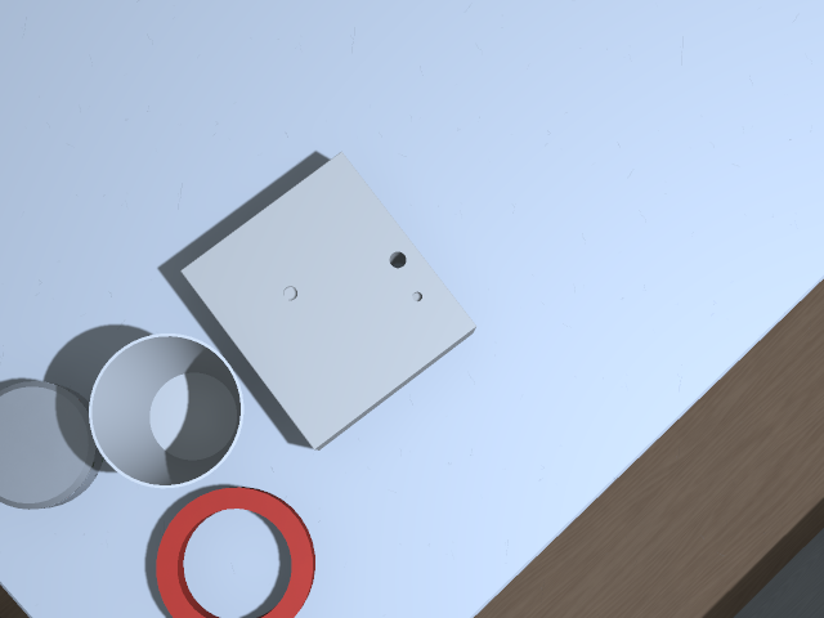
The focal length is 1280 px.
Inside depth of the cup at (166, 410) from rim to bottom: 99 mm
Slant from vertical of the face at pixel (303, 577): 89 deg
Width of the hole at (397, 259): 11 mm
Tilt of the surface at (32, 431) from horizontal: 0 deg
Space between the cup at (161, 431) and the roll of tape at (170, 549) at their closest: 18 mm
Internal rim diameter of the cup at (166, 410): 91 mm
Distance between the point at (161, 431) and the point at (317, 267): 159 mm
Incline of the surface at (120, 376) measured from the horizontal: 81 deg
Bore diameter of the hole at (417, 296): 7 mm
